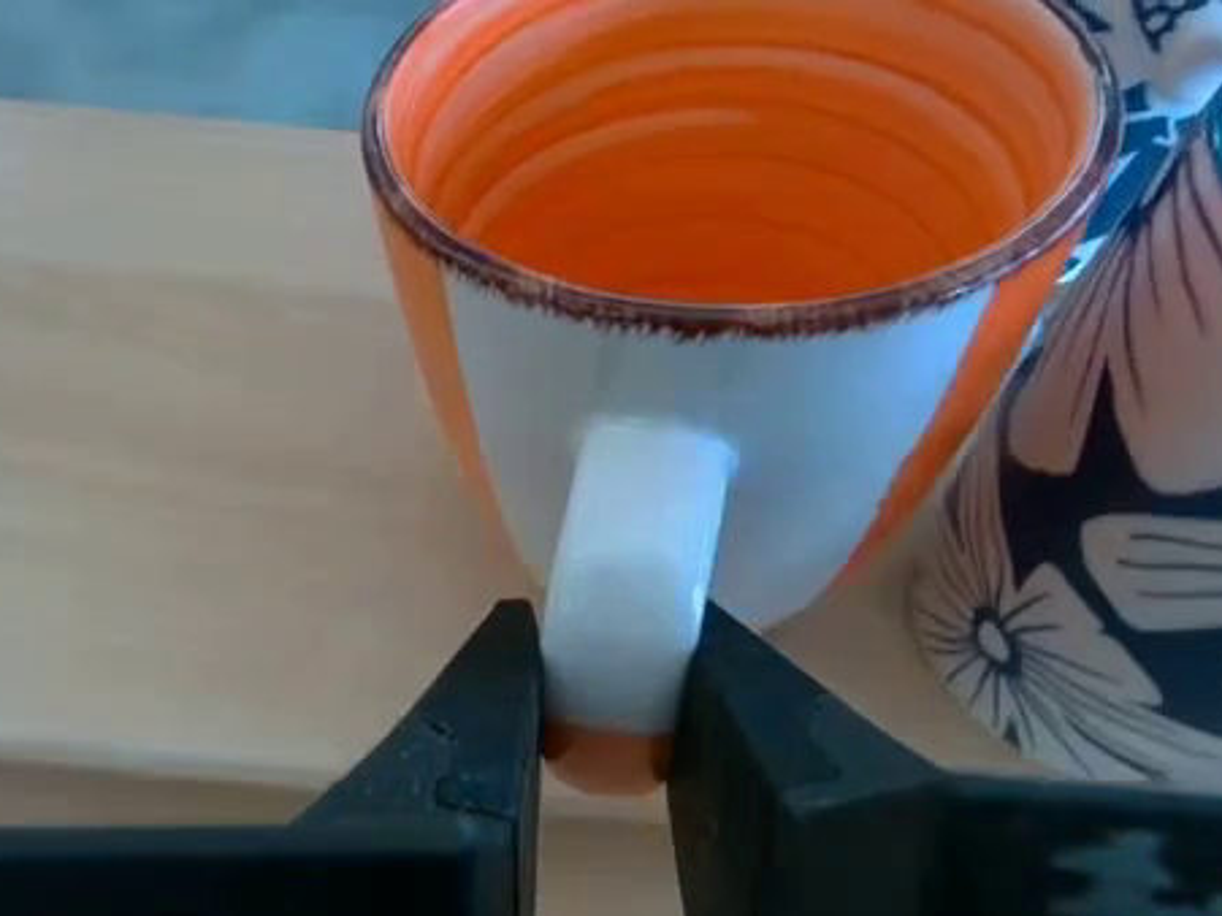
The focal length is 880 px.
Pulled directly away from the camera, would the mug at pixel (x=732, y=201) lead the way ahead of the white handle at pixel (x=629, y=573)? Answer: Yes.
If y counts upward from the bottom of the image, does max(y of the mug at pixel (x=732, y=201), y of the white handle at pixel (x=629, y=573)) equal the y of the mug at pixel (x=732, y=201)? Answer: Yes.
